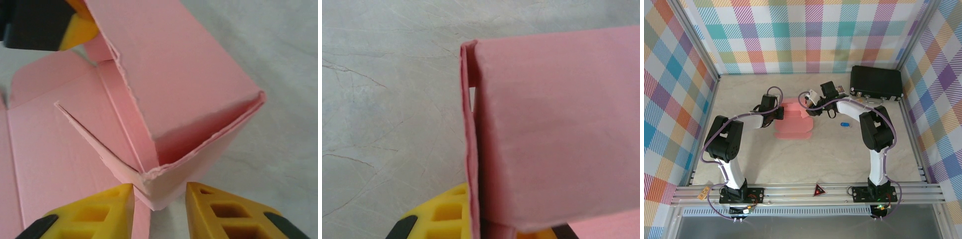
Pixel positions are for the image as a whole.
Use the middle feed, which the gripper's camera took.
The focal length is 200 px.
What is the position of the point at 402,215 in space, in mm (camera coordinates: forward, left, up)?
(117, 46, -58)

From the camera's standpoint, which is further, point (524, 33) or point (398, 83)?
point (524, 33)

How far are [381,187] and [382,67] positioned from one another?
0.08 meters

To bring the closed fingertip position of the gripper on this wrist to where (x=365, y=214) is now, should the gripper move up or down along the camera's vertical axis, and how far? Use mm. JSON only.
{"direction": "down", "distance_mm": 20}

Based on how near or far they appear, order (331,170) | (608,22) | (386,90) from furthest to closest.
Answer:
1. (608,22)
2. (386,90)
3. (331,170)

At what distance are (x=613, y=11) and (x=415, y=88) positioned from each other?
0.708 feet

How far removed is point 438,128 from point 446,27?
8.6 cm

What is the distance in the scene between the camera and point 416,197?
122 millimetres

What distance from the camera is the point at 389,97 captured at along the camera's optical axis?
137 millimetres

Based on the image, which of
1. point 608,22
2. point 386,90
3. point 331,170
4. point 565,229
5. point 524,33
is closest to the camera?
point 565,229

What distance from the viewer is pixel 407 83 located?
0.465ft

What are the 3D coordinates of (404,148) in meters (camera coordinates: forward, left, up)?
(0.129, 0.049, -0.019)

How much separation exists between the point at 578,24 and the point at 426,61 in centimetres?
15.1

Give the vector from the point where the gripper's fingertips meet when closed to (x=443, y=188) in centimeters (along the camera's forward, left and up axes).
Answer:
(3.3, 2.3, -0.9)

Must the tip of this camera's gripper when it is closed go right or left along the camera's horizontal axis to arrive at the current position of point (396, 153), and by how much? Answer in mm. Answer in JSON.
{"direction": "left", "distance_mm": 54}

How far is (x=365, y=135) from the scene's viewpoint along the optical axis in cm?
12.7

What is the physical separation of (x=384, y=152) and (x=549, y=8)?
19.4 centimetres

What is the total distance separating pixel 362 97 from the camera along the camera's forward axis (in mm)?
133

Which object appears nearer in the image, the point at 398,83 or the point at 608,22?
the point at 398,83

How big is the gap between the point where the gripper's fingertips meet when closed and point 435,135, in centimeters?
5.7

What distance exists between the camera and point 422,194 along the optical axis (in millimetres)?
123

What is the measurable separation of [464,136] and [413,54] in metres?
0.07

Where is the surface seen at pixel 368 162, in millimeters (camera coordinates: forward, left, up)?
(123, 69, -27)

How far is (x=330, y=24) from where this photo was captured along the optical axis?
0.14 m

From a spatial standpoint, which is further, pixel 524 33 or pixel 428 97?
pixel 524 33

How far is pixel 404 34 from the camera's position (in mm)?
153
